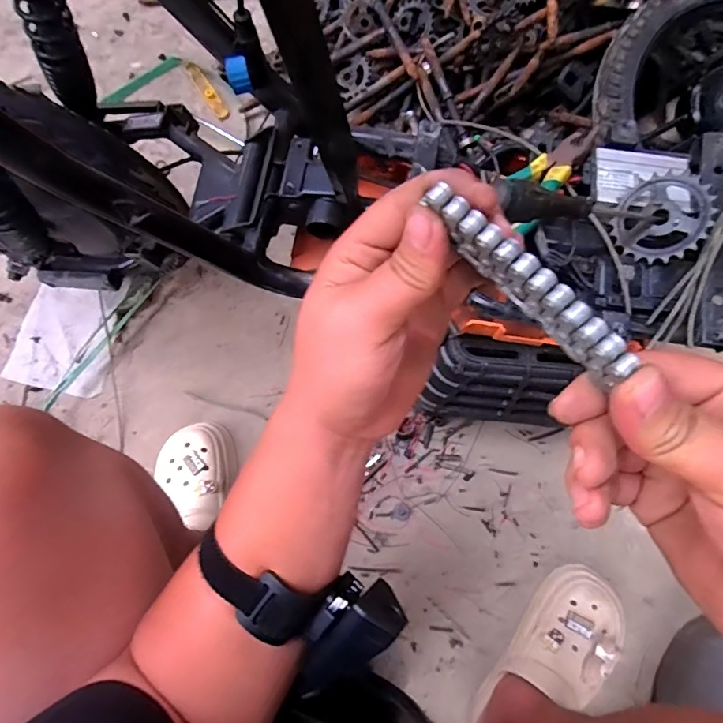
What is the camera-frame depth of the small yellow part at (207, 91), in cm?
94.7
